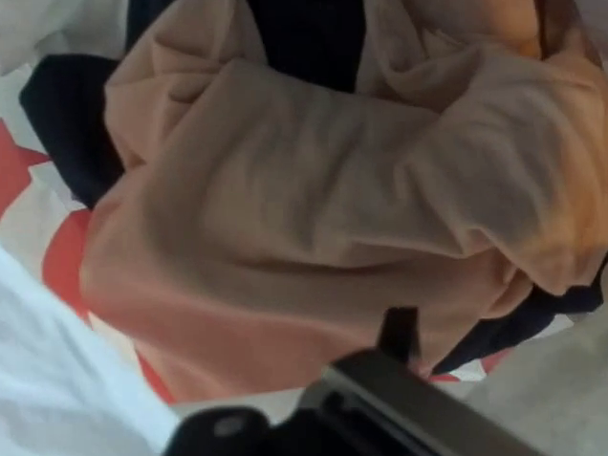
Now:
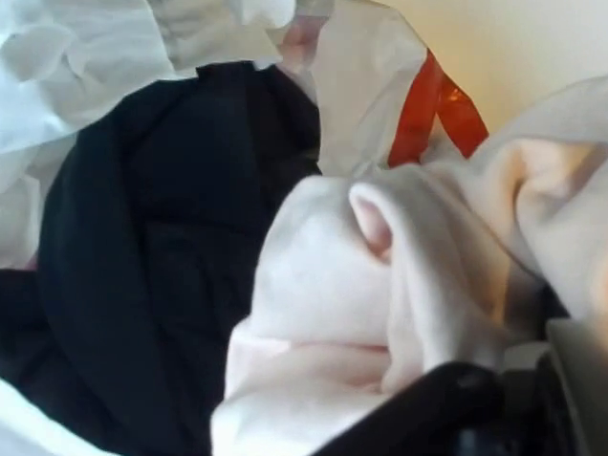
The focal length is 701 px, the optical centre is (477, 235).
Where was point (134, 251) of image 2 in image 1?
[247, 40]
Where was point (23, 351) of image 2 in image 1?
[107, 169]
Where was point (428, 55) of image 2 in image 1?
out of view
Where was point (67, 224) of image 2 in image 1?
out of view
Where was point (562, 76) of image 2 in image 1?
out of view
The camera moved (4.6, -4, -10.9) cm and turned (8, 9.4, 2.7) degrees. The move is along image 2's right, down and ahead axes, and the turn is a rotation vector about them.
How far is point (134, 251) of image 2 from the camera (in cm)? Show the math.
Match in image 1: (247, 40)
Lens distortion: small
With the camera's turn undone = (247, 40) rotated by (-8, -9.4, -2.7) degrees = (113, 146)
Parallax in y = 146 - 251 = -105 px
Pixels from centre = 146 - 235 = -89 px
Depth = (focal length * move down - pixels from centre * move ahead) / parallax = (701 * (-4) - (-89) * (-10.9)) / (-105) = (-2804 - 970.1) / (-105) = -3774.1 / (-105) = 35.9 cm
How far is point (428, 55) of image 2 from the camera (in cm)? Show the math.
Match in image 1: out of view, so can't triangulate
Estimated depth ≈ 38.3 cm
